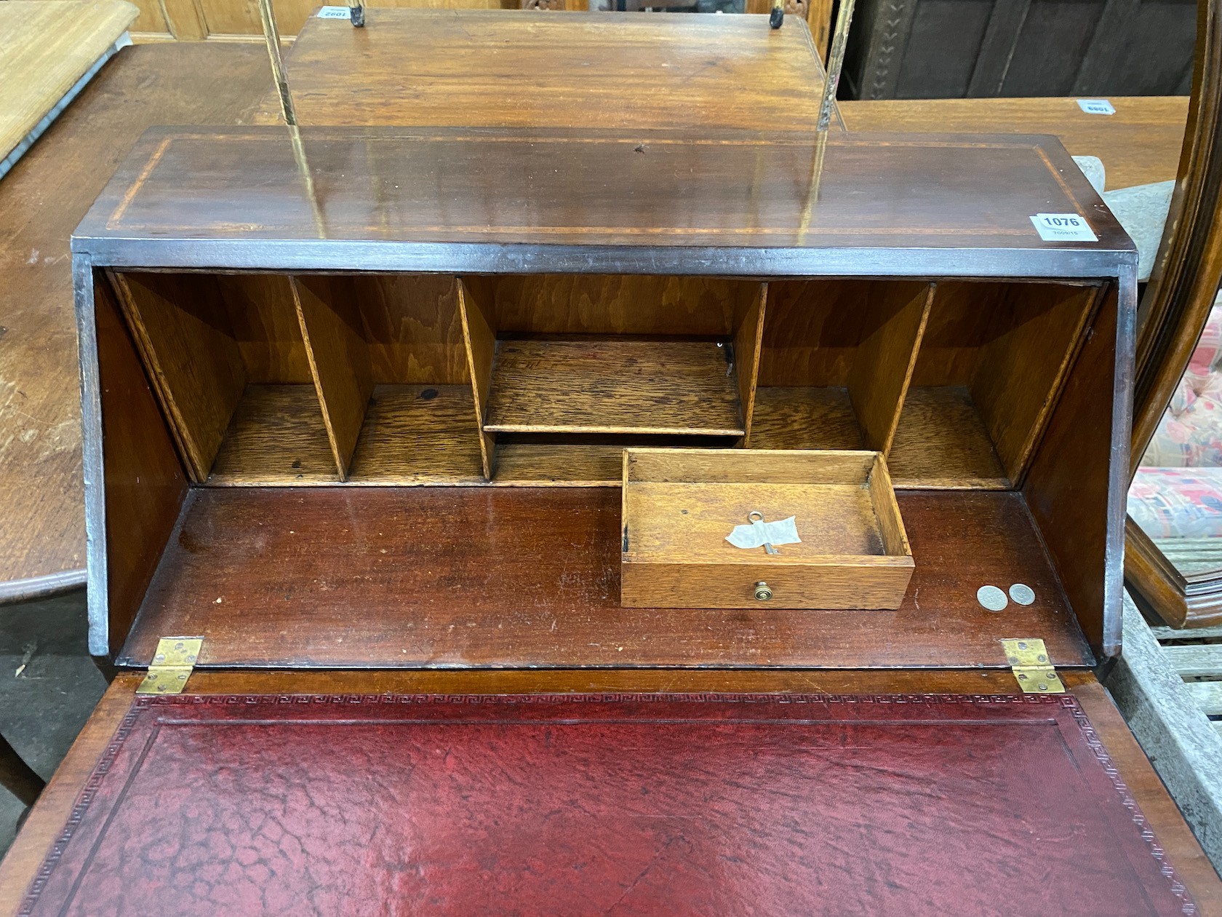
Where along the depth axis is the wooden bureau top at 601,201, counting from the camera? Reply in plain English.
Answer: I'd say 0.738 meters.
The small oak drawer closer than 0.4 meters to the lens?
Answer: No
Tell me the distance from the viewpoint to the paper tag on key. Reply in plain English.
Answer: About 0.776 meters from the camera.
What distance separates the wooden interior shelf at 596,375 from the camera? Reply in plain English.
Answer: Close to 0.863 meters.
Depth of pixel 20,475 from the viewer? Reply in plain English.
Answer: I'd estimate 0.824 meters.
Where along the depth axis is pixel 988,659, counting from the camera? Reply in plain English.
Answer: About 0.724 meters.
